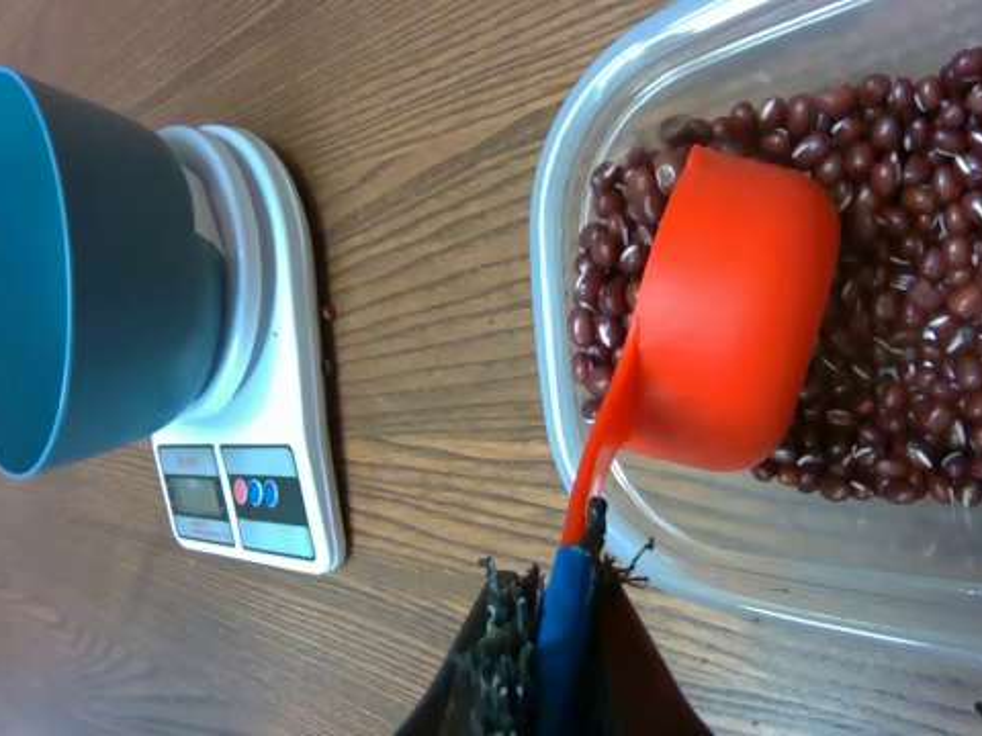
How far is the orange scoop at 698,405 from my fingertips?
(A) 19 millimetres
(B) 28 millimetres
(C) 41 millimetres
(C) 41 millimetres

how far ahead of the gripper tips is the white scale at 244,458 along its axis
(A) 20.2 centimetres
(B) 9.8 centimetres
(A) 20.2 centimetres

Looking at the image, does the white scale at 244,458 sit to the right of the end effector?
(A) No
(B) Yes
(A) No

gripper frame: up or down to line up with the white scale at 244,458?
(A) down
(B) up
(A) down

